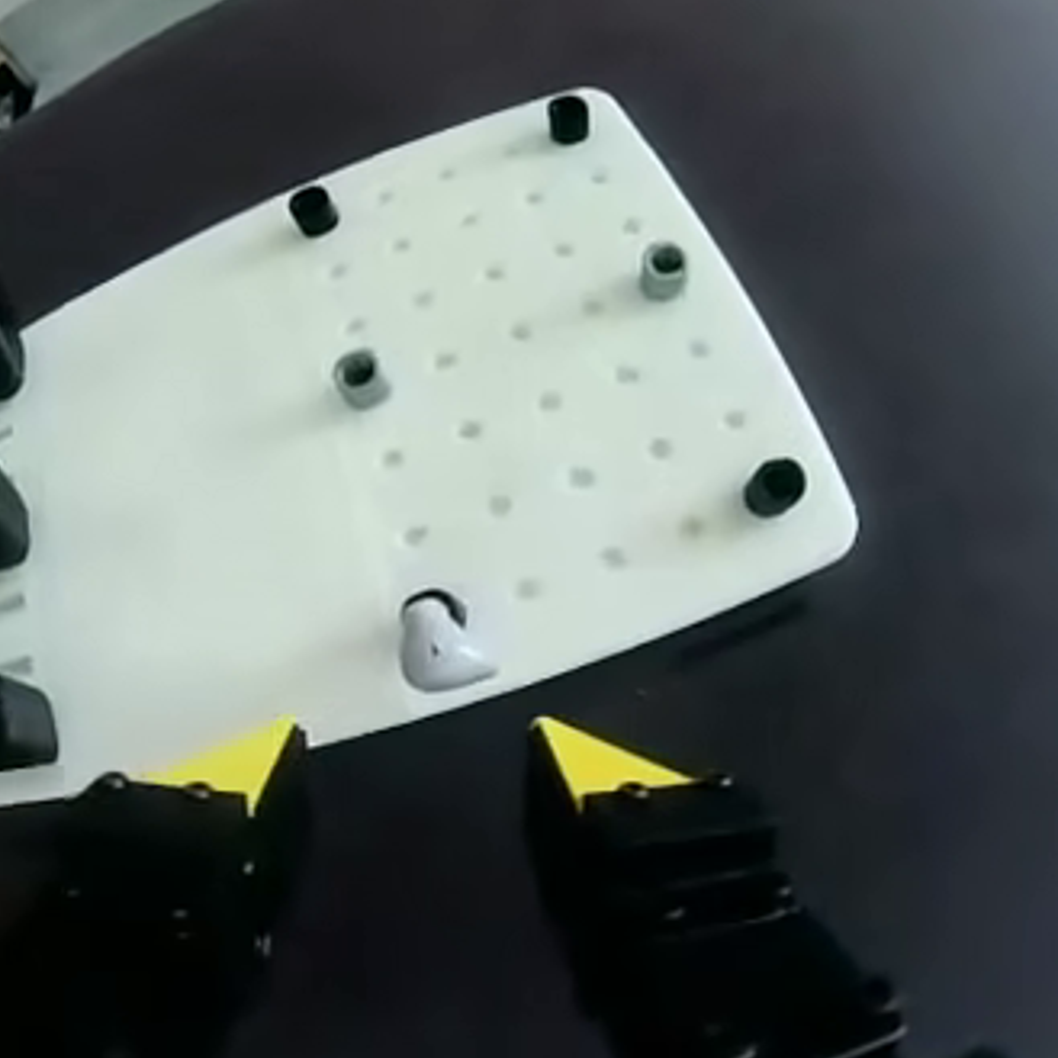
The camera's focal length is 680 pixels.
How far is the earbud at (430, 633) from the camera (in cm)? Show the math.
Actual span ~ 1.9 cm
Endpoints: (411, 597), (459, 688)
Span in the image = sqrt((459 - 411)**2 + (688 - 597)**2) = 103 px
Distance from the camera = focal length * actual span / span in the image = 680 * 1.9 / 103 = 12.5 cm
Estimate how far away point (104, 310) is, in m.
0.20
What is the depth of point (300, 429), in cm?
17.2
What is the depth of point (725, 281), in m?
0.16
